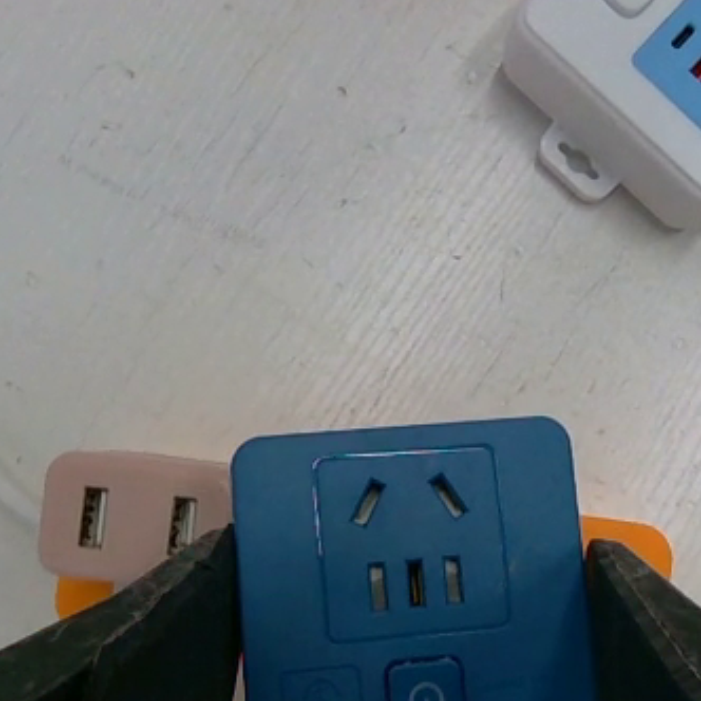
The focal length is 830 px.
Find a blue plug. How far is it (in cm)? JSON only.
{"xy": [414, 596], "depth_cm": 13.9}
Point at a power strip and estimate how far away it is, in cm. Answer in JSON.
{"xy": [668, 62], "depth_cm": 23.0}
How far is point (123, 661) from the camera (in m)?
0.092
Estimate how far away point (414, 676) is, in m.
0.134
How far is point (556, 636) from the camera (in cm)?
13.8
